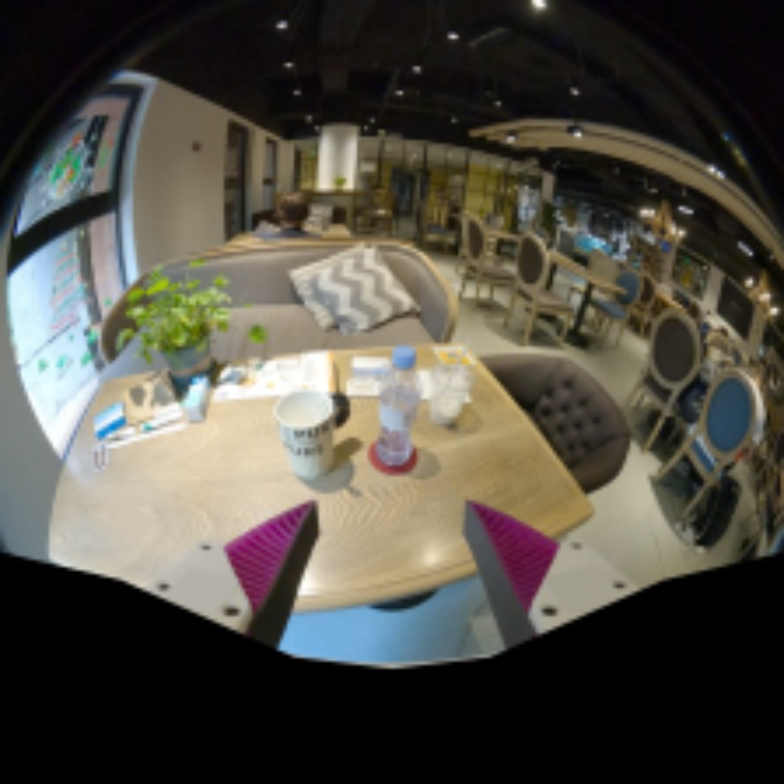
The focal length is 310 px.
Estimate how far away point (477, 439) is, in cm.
60.4
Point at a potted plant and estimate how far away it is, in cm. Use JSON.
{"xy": [173, 320], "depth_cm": 51.6}
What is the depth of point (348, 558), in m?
0.39
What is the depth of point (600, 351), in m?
2.70
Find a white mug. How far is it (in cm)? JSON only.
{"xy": [309, 449], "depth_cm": 43.9}
